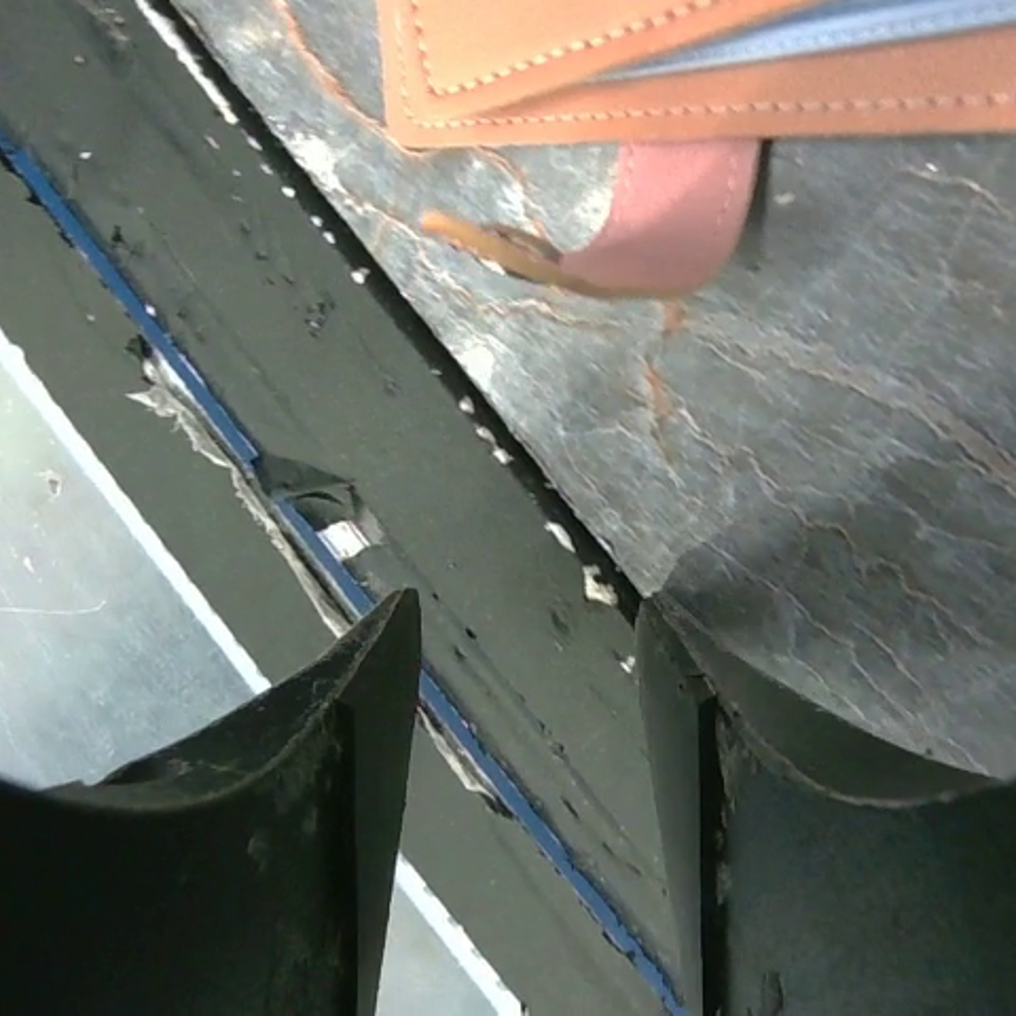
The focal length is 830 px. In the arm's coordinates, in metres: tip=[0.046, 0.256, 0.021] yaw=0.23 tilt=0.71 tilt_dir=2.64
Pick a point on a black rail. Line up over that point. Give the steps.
Black rail: at (288, 443)
Spot straight below the gripper: (564, 577)
Gap right in the picture ≈ -0.072 m
Gap up in the picture ≈ 0.014 m
Picture right, in the arm's axes = (cos(yaw), sin(yaw)) = (cos(0.23), sin(0.23)) = (0.974, 0.228)
Picture up, in the arm's axes = (-sin(yaw), cos(yaw)) = (-0.228, 0.974)
Move = gap right * picture right + gap up * picture up = -0.072 * (0.974, 0.228) + 0.014 * (-0.228, 0.974) = (-0.073, -0.003) m
Goal = tip + move = (0.046, 0.256) + (-0.073, -0.003) = (-0.027, 0.253) m
Distance to move = sqrt((-0.073)^2 + (-0.003)^2) = 0.073 m
Lined up to begin with (within 0.02 m)? 0.073 >= 0.02, so no
